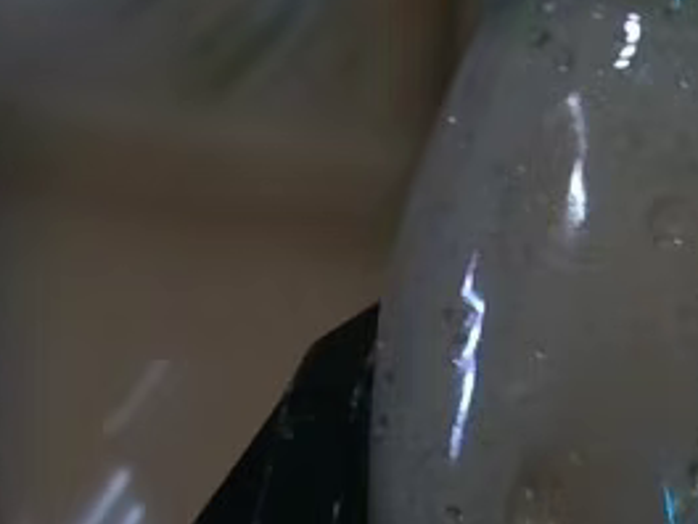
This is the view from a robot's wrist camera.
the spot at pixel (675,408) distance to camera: 66 millimetres
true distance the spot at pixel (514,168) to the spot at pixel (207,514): 31 millimetres
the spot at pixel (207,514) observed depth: 72 millimetres
